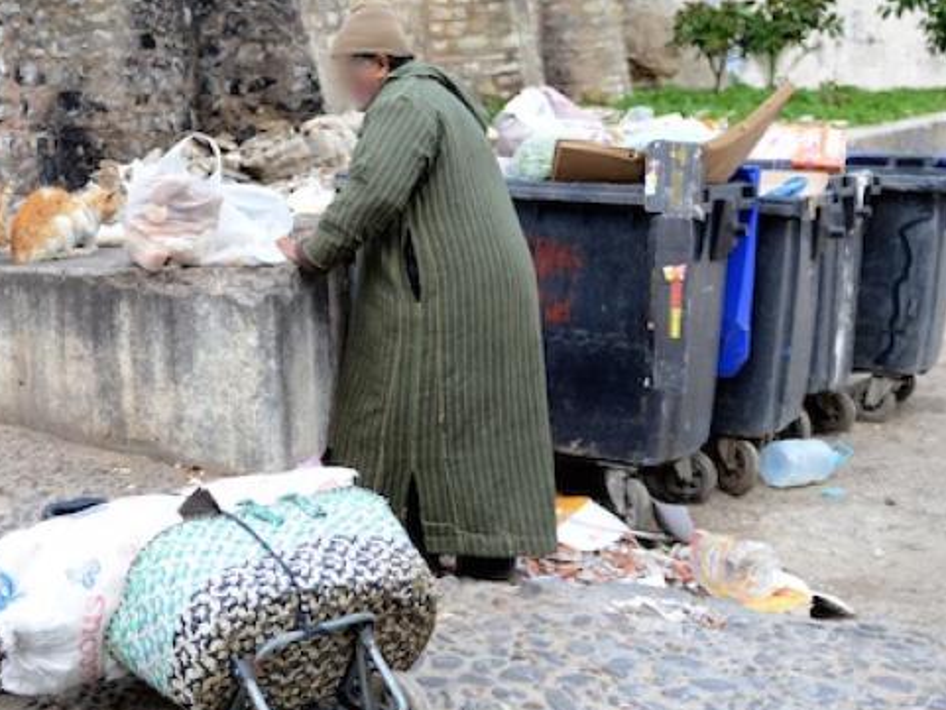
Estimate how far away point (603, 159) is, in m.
5.516
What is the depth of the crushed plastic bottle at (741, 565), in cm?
484.4
